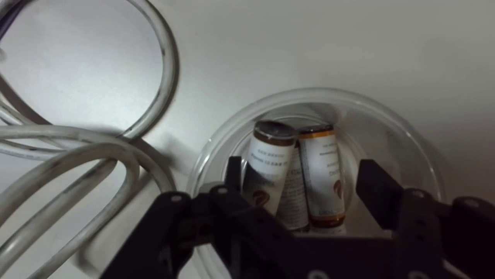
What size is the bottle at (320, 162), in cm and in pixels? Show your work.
Physical span ≈ 6.7 cm
Edge pixels: (315, 126), (329, 227)
Span in pixels = √((329 − 315)² + (227 − 126)²) = 102 px
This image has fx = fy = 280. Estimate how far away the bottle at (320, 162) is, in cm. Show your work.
Depth = focal length × physical span / span in pixels = 280 × 6.7 / 102 = 18.4 cm
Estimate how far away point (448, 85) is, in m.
0.20
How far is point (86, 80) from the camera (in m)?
0.21
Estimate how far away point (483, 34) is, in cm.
19.5
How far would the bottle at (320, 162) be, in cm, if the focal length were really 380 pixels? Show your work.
Depth = focal length × physical span / span in pixels = 380 × 6.7 / 102 = 25.0 cm
